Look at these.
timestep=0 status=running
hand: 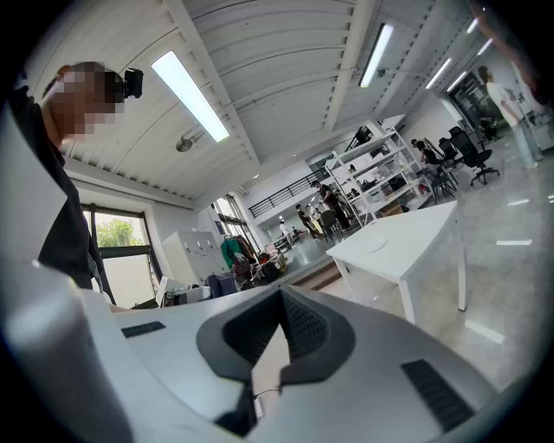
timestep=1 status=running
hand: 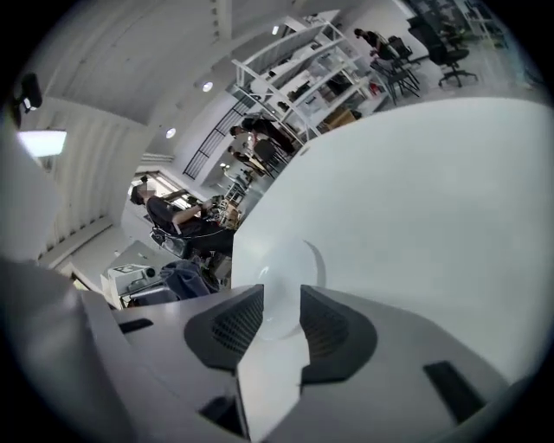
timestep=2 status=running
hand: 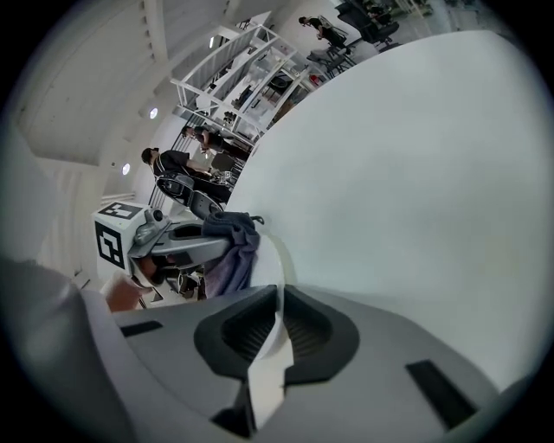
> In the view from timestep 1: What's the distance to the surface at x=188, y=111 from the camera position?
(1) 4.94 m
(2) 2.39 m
1
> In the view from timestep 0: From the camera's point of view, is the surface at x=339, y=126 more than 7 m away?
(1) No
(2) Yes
1
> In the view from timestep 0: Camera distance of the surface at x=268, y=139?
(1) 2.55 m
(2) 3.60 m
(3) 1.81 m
1
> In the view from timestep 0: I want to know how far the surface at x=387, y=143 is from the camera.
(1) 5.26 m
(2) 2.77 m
2
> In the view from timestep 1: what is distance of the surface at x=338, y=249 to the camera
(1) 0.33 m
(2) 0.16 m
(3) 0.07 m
2
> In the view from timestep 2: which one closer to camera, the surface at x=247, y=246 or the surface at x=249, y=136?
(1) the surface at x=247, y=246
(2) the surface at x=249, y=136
1
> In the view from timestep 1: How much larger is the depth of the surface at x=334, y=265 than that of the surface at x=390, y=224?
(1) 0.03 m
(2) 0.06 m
1
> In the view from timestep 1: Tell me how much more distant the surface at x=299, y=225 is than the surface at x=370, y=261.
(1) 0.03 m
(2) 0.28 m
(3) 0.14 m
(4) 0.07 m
3
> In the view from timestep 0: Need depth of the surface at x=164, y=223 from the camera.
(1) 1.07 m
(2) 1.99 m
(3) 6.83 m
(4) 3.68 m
2
